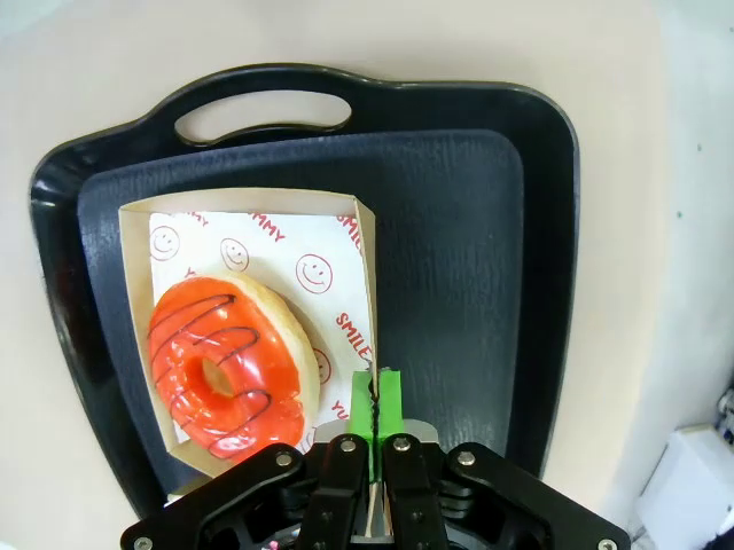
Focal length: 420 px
| the paper-lined cardboard box @ (262, 235) observed depth (cm) | 17 |
| depth of the red-iced donut @ (227, 367) (cm) | 16 |
| point (379, 399) depth value (cm) | 13 |
